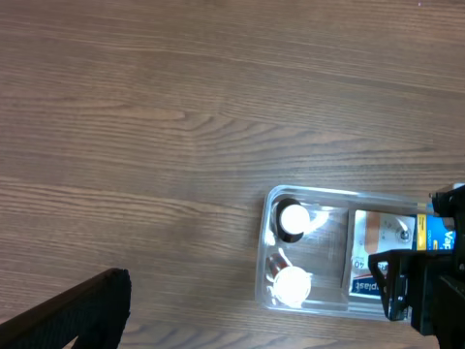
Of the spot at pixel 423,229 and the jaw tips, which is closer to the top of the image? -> the spot at pixel 423,229
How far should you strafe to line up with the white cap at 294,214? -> right 1.5 cm
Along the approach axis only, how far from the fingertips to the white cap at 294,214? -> 19.9 cm
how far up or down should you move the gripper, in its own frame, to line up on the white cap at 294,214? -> down 10.4 cm
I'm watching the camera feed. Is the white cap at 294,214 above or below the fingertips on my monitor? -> above
